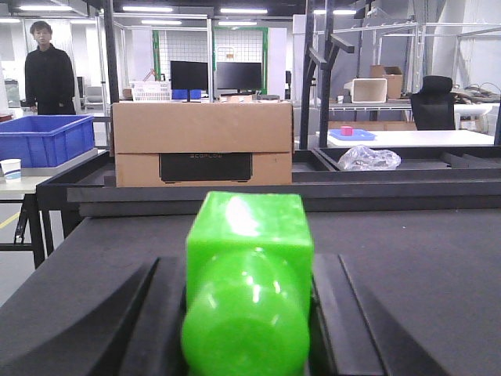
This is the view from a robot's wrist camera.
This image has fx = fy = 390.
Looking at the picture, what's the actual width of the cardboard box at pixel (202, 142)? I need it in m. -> 0.213 metres
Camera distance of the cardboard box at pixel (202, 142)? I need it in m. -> 0.991 metres
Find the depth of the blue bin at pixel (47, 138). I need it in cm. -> 150.2 centimetres
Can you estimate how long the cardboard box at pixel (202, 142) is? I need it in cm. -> 44.9 centimetres
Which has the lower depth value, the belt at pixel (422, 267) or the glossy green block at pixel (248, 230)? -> the glossy green block
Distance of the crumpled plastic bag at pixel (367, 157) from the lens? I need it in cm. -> 176.1 centimetres
